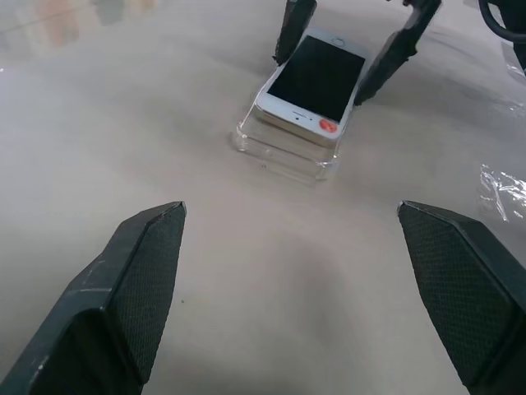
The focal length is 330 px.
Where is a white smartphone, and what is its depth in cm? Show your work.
Pixel: (307, 98)
Edge pixels: (279, 67), (353, 101)
Apparent size = √((353 - 279)² + (101 - 67)²) = 81 px
True size ≈ 5.3 cm
Distance = focal length × true size / apparent size = 330 × 5.3 / 81 = 21.6 cm
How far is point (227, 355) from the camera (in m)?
0.11
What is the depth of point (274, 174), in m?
0.17
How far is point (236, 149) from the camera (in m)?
0.18
